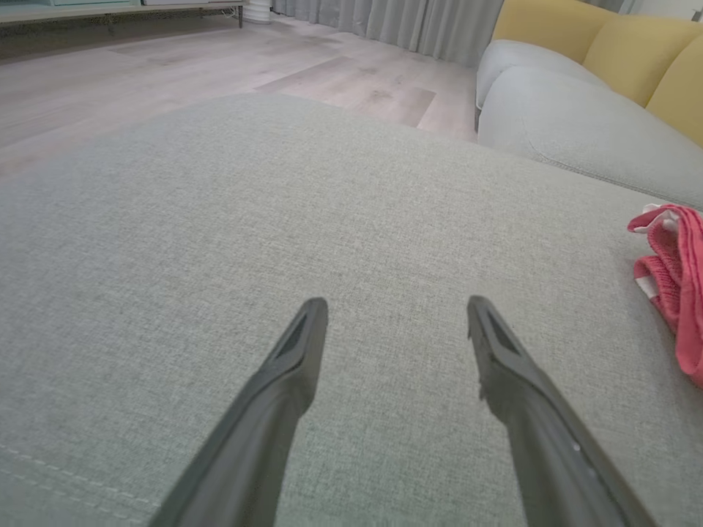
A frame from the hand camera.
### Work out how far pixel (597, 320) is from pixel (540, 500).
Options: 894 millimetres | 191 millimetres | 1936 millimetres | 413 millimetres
191 millimetres

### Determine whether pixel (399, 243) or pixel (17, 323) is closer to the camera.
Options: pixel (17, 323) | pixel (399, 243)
pixel (17, 323)

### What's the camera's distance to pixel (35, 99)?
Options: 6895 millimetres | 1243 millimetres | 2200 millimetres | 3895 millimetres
1243 millimetres

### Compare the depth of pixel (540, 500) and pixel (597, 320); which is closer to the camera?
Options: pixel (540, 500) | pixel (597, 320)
pixel (540, 500)

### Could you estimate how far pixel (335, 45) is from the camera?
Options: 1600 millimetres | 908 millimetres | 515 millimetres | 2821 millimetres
2821 millimetres

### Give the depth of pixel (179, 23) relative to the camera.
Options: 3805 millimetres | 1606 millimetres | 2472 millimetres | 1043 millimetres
2472 millimetres

